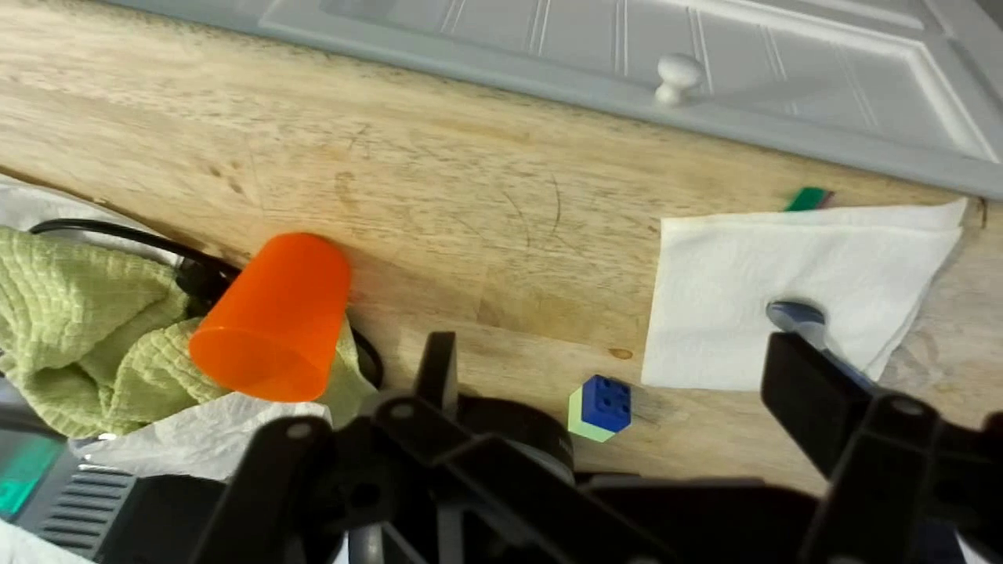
From this photo, how wide is the blue-green block?
Options: 25 mm | 12 mm | 51 mm
Answer: 51 mm
What's the minimum gripper opening that fits around the orange cup?
Options: 118 mm | 345 mm | 202 mm | 69 mm
Answer: 69 mm
Which one is more distant from the lens: the orange cup or the napkin?
Options: the napkin | the orange cup
Answer: the napkin
